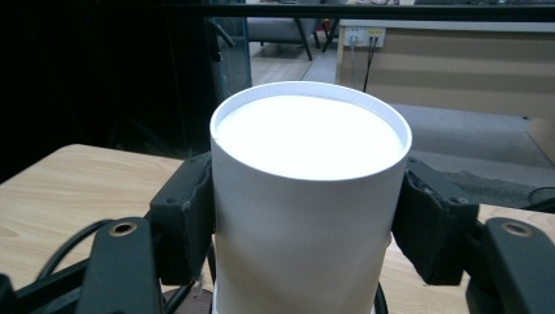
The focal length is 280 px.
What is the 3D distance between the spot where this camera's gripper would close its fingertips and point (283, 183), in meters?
0.048

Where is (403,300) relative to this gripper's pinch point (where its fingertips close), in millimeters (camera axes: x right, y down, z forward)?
(115, 130, 161)

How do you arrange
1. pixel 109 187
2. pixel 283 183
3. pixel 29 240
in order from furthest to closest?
1. pixel 109 187
2. pixel 29 240
3. pixel 283 183

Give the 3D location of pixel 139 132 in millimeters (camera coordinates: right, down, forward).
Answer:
(-697, -127, 1444)

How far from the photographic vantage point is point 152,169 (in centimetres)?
46.4

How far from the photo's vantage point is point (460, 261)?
7.3cm

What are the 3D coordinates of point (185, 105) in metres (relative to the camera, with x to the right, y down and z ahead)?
(-0.434, -0.250, 1.356)

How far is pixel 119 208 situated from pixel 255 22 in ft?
9.718

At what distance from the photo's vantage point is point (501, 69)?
3.848ft

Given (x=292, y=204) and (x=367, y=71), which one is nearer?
(x=292, y=204)

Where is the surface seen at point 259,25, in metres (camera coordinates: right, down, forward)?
(-0.169, -1.383, 2.962)

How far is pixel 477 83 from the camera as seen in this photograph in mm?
1225

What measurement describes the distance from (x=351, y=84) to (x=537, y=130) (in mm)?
1236

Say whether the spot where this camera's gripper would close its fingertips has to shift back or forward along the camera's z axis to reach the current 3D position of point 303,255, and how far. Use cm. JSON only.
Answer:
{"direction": "back", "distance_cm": 3.9}

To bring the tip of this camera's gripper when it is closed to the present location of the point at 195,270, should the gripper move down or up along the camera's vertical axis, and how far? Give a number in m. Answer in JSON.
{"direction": "down", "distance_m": 0.022}

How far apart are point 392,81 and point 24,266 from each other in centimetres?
138.1

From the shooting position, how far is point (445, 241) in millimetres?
71

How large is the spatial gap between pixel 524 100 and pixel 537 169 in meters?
0.523

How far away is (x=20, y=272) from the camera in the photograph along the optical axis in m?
0.312

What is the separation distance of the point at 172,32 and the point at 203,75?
0.260 metres

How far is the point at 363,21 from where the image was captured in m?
1.203

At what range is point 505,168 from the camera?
59.25 inches

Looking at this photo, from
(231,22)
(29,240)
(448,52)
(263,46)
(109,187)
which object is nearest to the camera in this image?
(29,240)

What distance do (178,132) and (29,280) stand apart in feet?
3.846

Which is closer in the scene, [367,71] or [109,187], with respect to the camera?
[109,187]

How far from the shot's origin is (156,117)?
1.409m

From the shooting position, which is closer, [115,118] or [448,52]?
[448,52]
